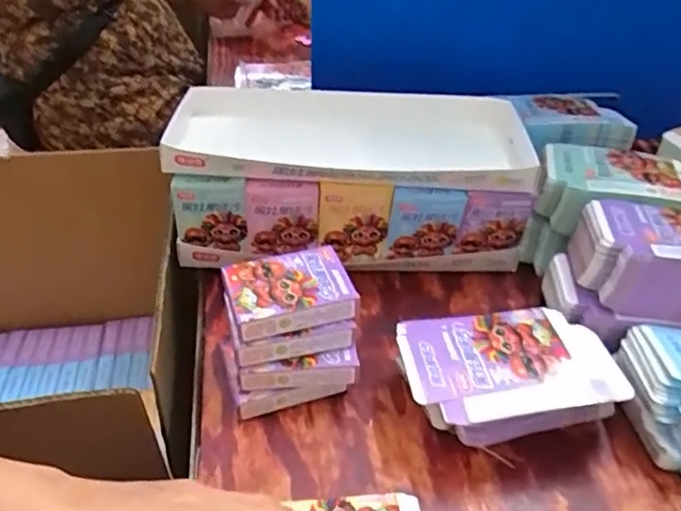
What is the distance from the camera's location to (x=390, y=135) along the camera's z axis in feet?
2.028

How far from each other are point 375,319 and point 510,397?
160mm

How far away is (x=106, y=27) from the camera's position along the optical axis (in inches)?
33.45

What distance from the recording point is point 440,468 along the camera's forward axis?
1.403 ft

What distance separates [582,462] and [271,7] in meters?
0.921

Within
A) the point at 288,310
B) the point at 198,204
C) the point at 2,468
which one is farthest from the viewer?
the point at 198,204

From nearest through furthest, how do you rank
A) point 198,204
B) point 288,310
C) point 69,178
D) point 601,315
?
point 288,310 → point 601,315 → point 198,204 → point 69,178

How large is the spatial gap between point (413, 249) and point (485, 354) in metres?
0.155

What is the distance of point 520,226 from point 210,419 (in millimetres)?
328

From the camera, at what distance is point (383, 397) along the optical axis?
0.473 metres

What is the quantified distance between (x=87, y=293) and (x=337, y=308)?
23.86 inches

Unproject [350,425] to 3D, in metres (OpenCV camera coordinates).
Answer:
(0.007, 0.131, 0.449)

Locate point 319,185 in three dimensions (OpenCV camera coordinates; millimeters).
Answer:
(-19, -63, 517)

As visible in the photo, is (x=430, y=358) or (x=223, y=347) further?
(x=223, y=347)

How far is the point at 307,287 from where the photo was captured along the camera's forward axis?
436mm

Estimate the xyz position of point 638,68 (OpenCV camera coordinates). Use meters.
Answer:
(0.300, -0.188, 0.587)

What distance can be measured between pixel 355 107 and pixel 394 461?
14.13 inches

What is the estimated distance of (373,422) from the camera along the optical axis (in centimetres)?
45.4

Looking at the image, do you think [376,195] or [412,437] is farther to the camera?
[376,195]

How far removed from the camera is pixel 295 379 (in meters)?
0.439

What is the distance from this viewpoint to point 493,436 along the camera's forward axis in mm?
428

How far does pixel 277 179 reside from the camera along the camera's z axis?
0.516 meters

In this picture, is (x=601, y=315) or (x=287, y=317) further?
(x=601, y=315)
